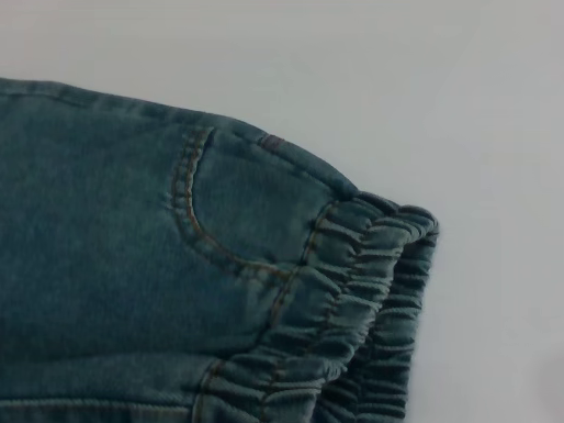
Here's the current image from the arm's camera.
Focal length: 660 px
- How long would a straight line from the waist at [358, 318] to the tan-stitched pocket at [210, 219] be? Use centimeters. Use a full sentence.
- The tan-stitched pocket at [210, 219] lies at a distance from the waist at [358, 318] of about 9.3 cm.
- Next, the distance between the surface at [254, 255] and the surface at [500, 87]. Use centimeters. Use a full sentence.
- Taking depth into account, the surface at [254, 255] and the surface at [500, 87] are 16.6 cm apart.
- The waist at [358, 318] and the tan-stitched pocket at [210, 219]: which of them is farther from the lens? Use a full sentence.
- Comparing how far the waist at [358, 318] and the tan-stitched pocket at [210, 219] are from the camera, the farther is the tan-stitched pocket.
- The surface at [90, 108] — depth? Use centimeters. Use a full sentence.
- Seen from the camera, the surface at [90, 108] lies at a depth of 37.8 cm.
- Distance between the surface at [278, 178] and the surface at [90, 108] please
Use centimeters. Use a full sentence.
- Between the surface at [278, 178] and the surface at [90, 108], the distance is 12.5 cm.
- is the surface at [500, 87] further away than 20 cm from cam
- Yes.
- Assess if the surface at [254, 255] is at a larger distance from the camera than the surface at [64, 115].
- No.
